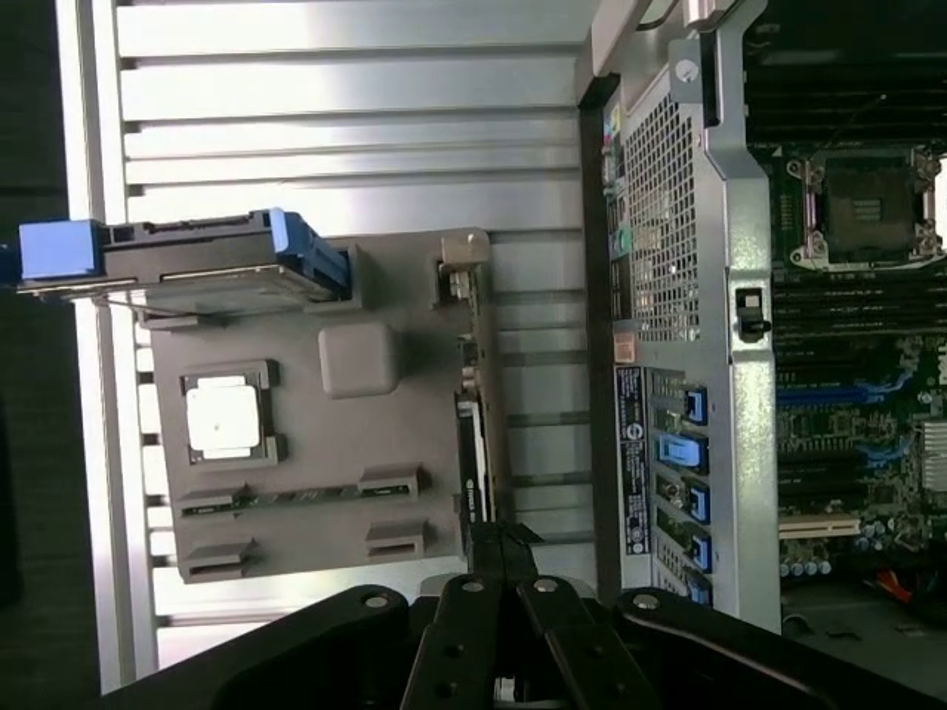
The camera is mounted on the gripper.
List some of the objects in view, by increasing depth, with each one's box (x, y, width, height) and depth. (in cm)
1. silver computer case: [601, 0, 179, 630], 24.3 cm
2. green computer motherboard: [756, 145, 191, 436], 36.5 cm

